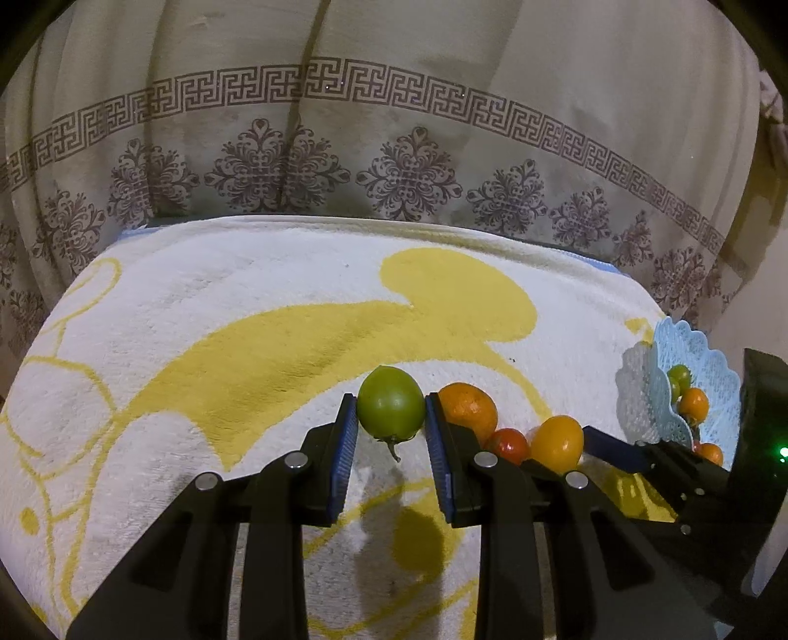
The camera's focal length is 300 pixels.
How wide should I open the fingers to get around the green tomato at <389, 407>? 30 millimeters.
Which is farther away in this picture, the red tomato at <507, 443> or the green tomato at <389, 407>? The red tomato.
